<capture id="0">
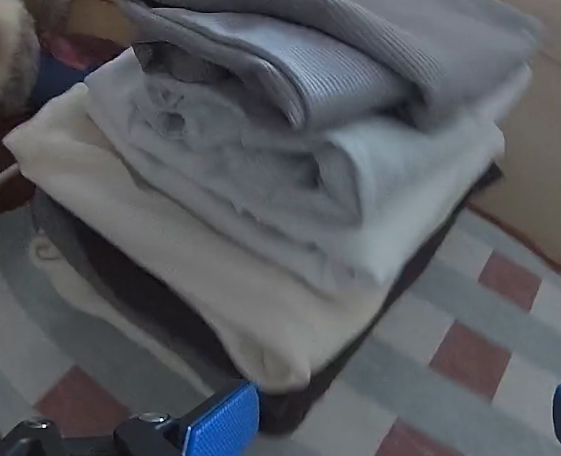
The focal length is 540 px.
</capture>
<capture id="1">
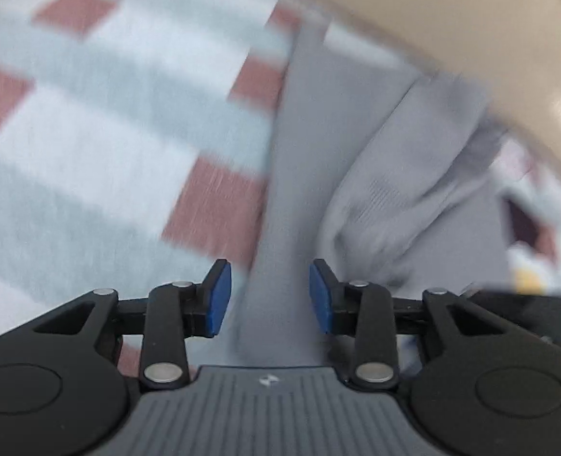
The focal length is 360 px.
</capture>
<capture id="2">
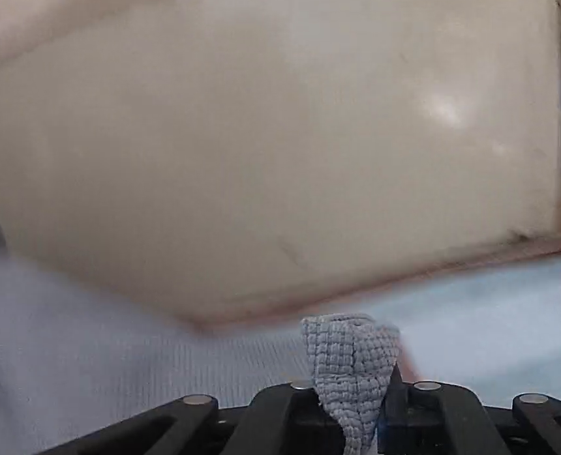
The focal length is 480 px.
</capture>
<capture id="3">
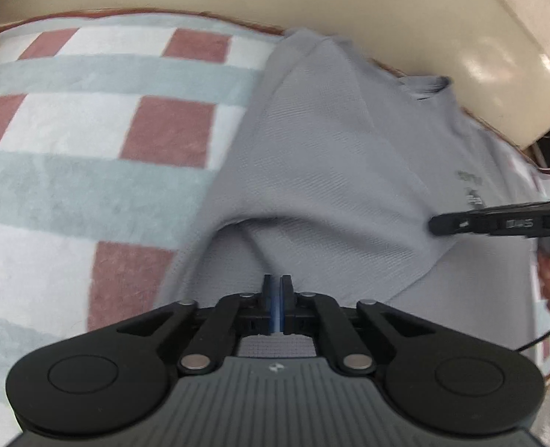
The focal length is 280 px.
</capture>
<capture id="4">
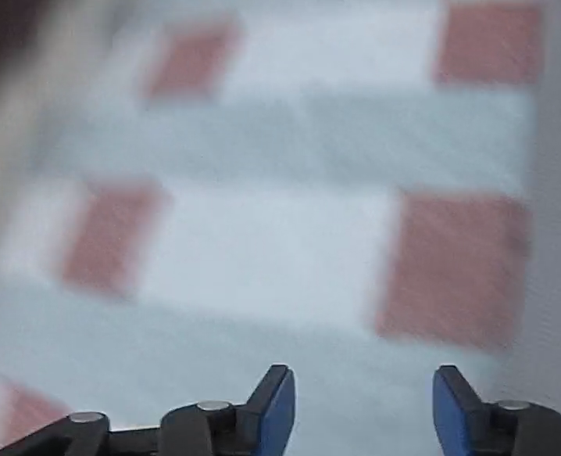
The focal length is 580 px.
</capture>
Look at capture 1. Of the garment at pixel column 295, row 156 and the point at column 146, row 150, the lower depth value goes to the point at column 146, row 150.
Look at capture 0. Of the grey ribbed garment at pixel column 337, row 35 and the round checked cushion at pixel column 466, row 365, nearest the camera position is the grey ribbed garment.
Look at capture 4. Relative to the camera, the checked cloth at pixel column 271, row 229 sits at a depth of 10.8 inches.
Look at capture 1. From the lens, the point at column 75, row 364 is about 2.5 inches away.
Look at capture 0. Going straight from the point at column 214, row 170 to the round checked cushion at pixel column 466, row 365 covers 12.5 inches.
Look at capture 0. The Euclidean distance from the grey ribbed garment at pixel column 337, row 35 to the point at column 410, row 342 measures 12.6 inches.
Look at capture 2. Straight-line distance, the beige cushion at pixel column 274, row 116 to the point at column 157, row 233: 4.7 inches.
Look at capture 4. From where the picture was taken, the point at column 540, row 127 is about 9.4 inches away.
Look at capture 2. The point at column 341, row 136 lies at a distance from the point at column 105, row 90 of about 6.7 inches.
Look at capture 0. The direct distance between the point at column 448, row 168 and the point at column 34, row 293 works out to 14.0 inches.
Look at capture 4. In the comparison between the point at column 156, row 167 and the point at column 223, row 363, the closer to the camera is the point at column 223, row 363.
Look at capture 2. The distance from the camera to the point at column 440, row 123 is 13.5 inches.
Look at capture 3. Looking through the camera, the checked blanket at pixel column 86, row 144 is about 6.8 inches away.
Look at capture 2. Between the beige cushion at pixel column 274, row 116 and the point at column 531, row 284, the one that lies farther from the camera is the beige cushion at pixel column 274, row 116.
